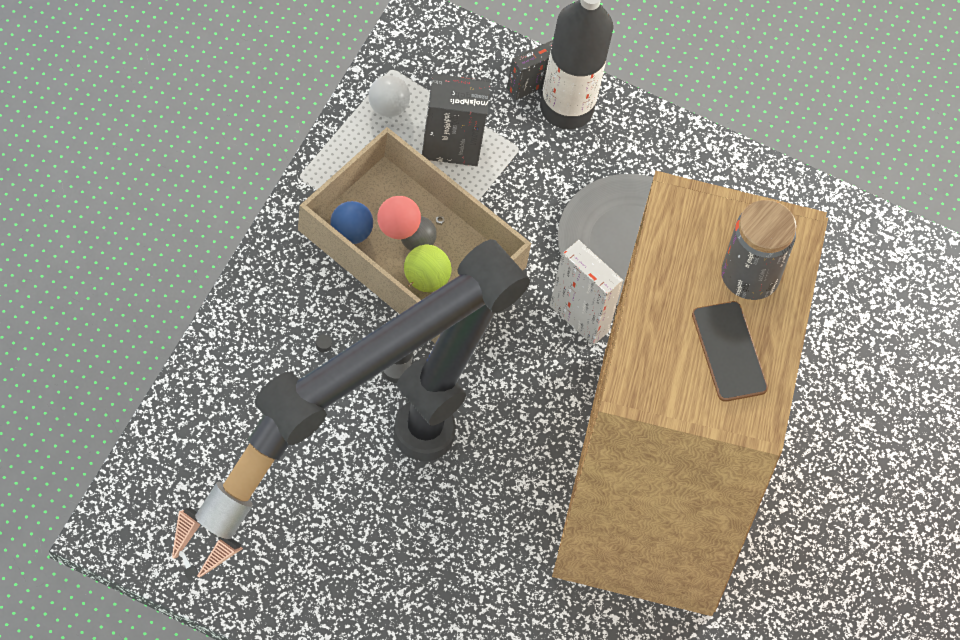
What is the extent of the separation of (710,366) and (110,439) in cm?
177.7

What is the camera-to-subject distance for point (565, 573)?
4381 millimetres

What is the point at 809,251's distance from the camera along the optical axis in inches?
160.49

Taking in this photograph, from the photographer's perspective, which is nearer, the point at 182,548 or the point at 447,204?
the point at 182,548

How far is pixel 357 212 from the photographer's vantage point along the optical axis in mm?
4588

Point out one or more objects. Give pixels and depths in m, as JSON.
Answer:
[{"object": "box", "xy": [455, 119], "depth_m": 4.614}, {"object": "jar", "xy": [759, 250], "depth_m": 3.918}]

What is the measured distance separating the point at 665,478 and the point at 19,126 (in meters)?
2.121

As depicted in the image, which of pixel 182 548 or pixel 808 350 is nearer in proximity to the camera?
pixel 182 548

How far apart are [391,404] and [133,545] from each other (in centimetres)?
45.0

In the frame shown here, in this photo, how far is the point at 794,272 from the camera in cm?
405.8

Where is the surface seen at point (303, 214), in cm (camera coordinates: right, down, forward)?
(-27.2, -16.2, 459.0)

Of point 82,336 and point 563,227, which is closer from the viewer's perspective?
point 563,227

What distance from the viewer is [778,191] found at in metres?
4.760

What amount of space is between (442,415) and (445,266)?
29.9 cm

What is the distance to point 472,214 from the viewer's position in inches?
182.70

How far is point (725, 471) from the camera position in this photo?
3994 millimetres

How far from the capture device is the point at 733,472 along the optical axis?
157.13 inches

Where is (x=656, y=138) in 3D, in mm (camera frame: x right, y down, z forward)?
(283, -291, 4787)
